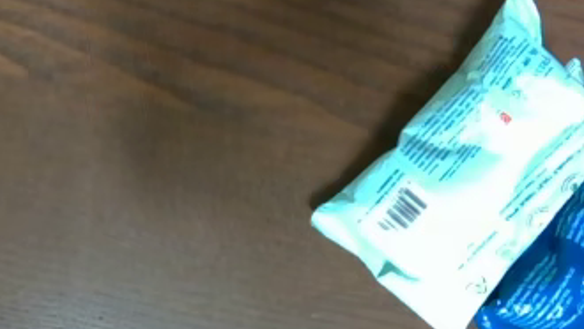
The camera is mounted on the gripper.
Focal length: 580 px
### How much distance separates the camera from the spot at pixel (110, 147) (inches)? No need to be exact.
Roughly 10 in.

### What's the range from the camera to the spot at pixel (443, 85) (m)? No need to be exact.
0.27 m or so.

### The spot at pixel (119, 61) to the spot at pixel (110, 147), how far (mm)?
Around 40 mm, point to point.

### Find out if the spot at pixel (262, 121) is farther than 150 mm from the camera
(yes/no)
Yes

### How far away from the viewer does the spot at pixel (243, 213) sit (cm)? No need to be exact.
Estimated at 26 cm.

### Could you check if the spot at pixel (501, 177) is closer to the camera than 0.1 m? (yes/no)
No

